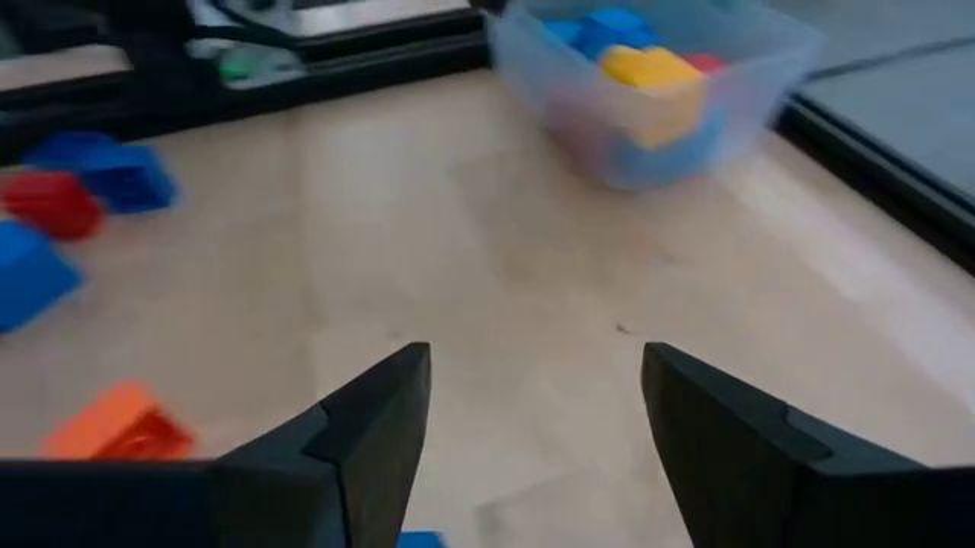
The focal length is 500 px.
Select the object farther from the gripper's fingertips: the small orange block near (124,428) or the yellow block near (661,116).

yellow block

How should the gripper move laterally to back off from the small red block near (46,198): to the right or to the left?

right

To end up at the small red block near (46,198), does the small orange block near (124,428) have to move farther from the camera or closer to it?

farther

In the photo, compared with the small orange block near (124,428), is the small red block near (46,198) down or up?

up

